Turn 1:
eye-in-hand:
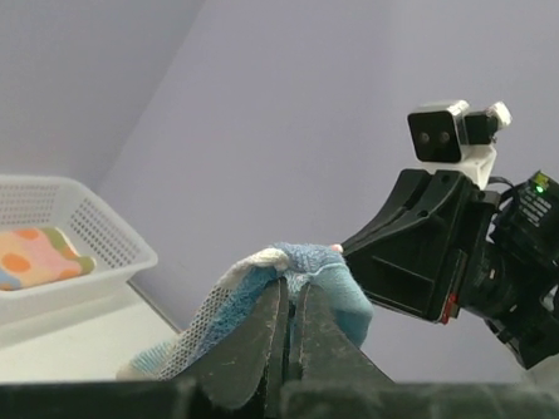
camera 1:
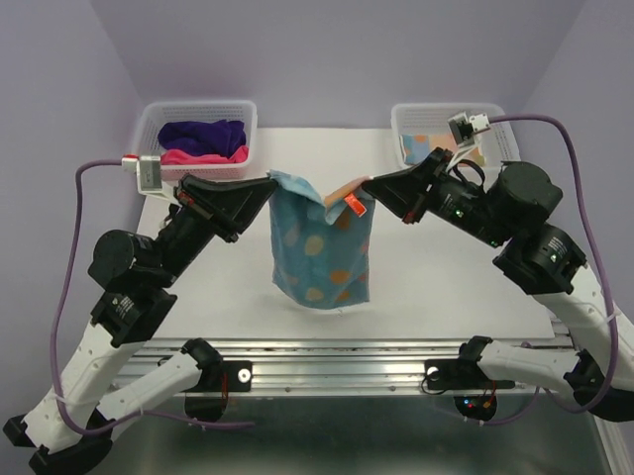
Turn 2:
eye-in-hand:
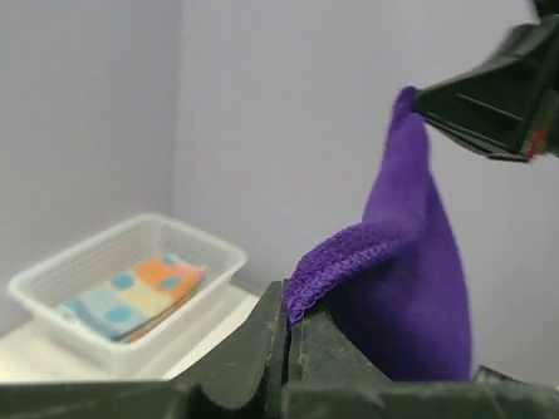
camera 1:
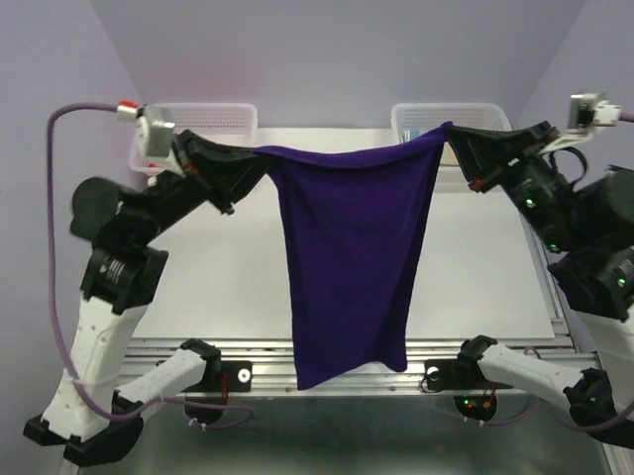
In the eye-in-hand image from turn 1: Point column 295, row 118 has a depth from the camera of 91.6 cm.
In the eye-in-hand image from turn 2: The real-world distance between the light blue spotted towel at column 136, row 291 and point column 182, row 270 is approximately 10.4 cm.
